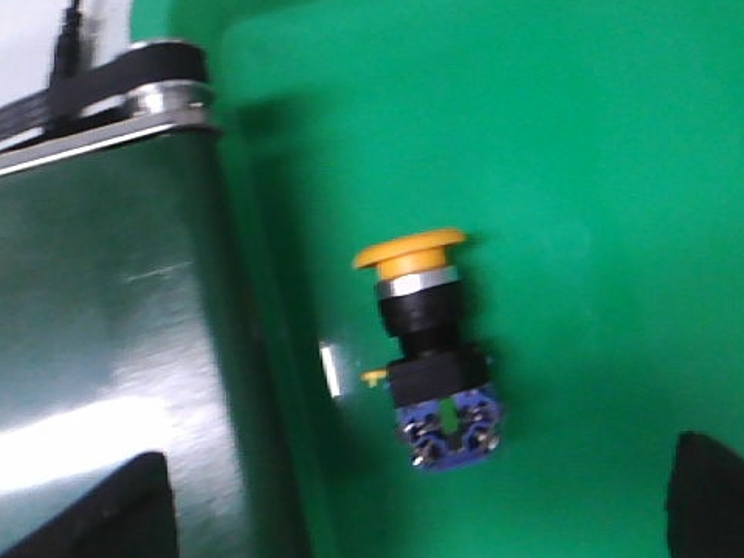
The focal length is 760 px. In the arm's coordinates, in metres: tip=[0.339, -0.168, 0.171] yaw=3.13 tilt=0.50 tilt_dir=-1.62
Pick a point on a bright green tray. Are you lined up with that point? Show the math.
Bright green tray: pixel (662, 126)
Going straight down, the gripper lands at: (424, 451)
Gap right in the image ≈ 0.092 m
Gap up in the image ≈ 0.115 m
Image right, in the arm's axes = (cos(yaw), sin(yaw)) = (cos(3.13), sin(3.13)) = (-1.000, 0.012)
Image up, in the arm's axes = (-sin(yaw), cos(yaw)) = (-0.012, -1.000)
Move = gap right · image right + gap up · image up = 0.092 · (-1.000, 0.012) + 0.115 · (-0.012, -1.000) = (-0.093, -0.114) m
Goal = tip + move = (0.339, -0.168) + (-0.093, -0.114) = (0.246, -0.282) m
Distance to move = √((-0.093)² + (-0.114)²) = 0.147 m
Lined up (within 0.02 m)? 0.147 ≥ 0.02, so no
